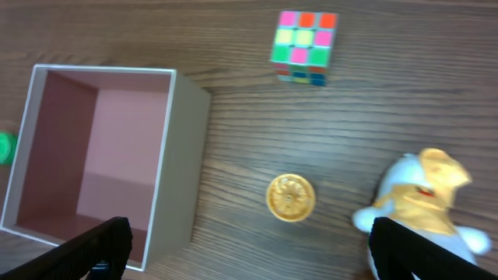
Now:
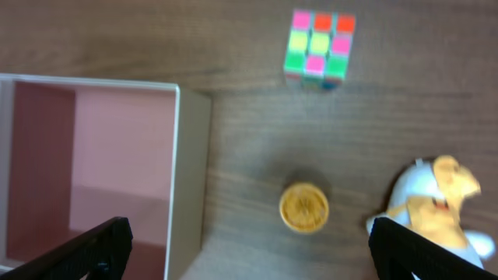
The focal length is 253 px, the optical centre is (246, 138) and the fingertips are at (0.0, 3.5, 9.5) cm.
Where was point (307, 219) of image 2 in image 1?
[293, 209]
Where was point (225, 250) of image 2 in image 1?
[214, 241]
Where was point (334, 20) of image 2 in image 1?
[318, 17]
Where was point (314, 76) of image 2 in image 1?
[298, 66]
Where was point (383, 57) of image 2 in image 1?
[371, 56]
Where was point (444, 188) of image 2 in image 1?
[431, 177]
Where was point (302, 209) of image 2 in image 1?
[288, 198]
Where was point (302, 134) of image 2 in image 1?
[293, 127]
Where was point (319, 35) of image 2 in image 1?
[303, 31]
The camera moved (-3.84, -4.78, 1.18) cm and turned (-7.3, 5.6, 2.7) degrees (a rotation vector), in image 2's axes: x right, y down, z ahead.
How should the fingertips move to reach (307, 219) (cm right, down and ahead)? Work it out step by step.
Match in image 1: (293, 209)
Lens distortion: small
Without the rotation = (293, 209) rotated by (7.3, -5.6, -2.7) degrees = (269, 173)
Parallax in y = 173 - 219 = -46 px
Pixels from centre = 173 - 138 = 35 px
Depth = (focal length × move down - pixels from centre × move ahead) / parallax = (253 × (-4.78) - 35 × 1.18) / (-46) = (-1209.34 - 41.3) / (-46) = -1250.64 / (-46) = 27.2 cm
Right of the camera = (x - centre x) × depth / focal length = (307 - 246) × 27.2 / 253 = 6.6 cm
Down from the camera = (y - centre y) × depth / focal length = (219 - 138) × 27.2 / 253 = 8.7 cm
Offset = (right, down, depth) - fingertips = (6.6, 8.7, 27.2) - (0.0, 3.5, 9.5) = (6.6, 5.2, 17.7) cm
Would closing now pinch that exact spot? no
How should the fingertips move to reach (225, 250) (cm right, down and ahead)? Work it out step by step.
Match in image 1: (214, 241)
Lens distortion: small
Without the rotation = (214, 241) rotated by (7.3, -5.6, -2.7) degrees = (194, 208)
Parallax in y = 208 - 250 = -42 px
Pixels from centre = 208 - 138 = 70 px
Depth = (focal length × move down - pixels from centre × move ahead) / parallax = (253 × (-4.78) - 70 × 1.18) / (-42) = (-1209.34 - 82.6) / (-42) = -1291.94 / (-42) = 30.8 cm
Right of the camera = (x - centre x) × depth / focal length = (225 - 246) × 30.8 / 253 = -2.6 cm
Down from the camera = (y - centre y) × depth / focal length = (250 - 138) × 30.8 / 253 = 13.6 cm
Offset = (right, down, depth) - fingertips = (-2.6, 13.6, 30.8) - (0.0, 3.5, 9.5) = (-2.6, 10.1, 21.3) cm
Would closing now pinch that exact spot? no
